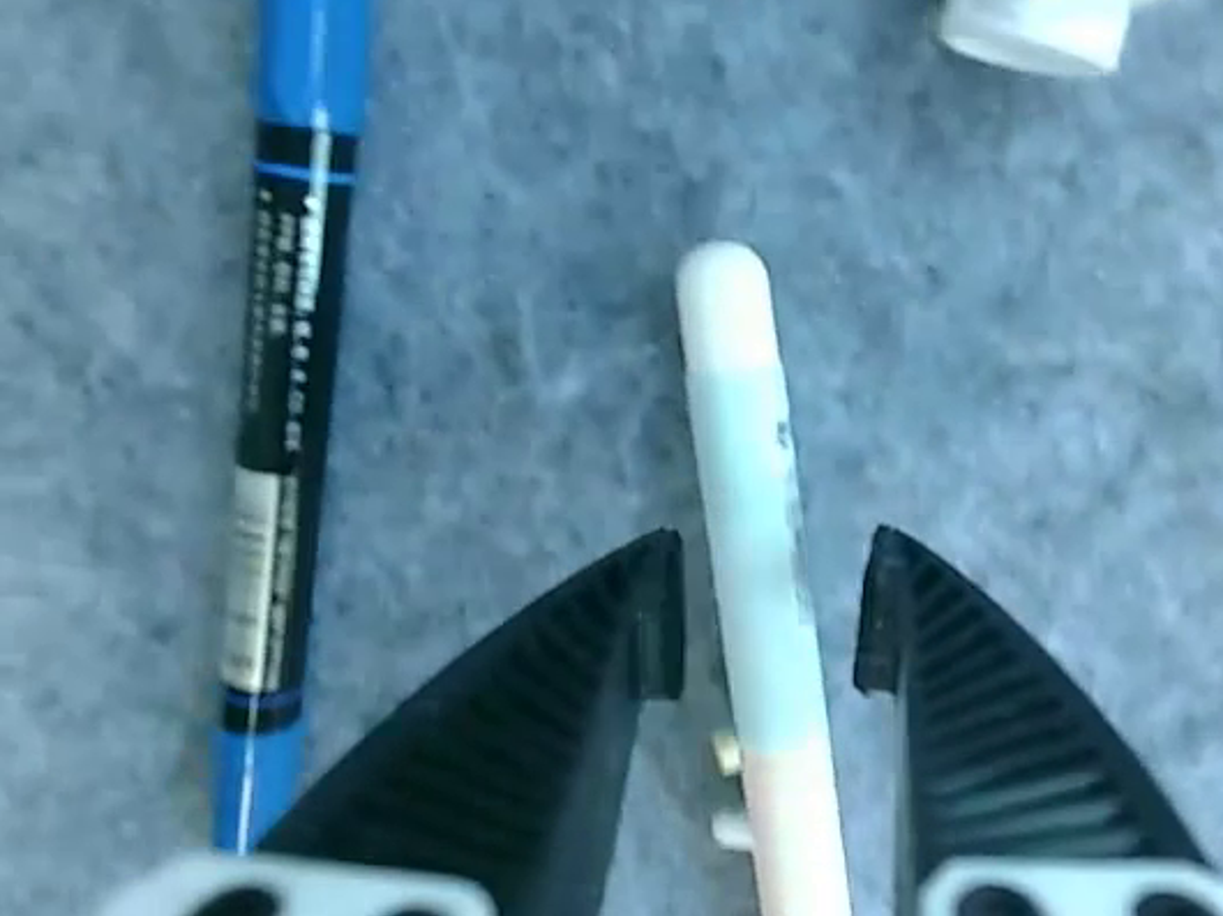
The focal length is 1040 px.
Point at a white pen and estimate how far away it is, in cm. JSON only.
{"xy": [753, 506], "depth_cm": 12.4}
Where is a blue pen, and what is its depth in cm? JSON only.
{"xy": [291, 275], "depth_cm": 11.8}
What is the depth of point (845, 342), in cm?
13.4
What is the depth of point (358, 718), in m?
0.140
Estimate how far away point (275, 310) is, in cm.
11.9
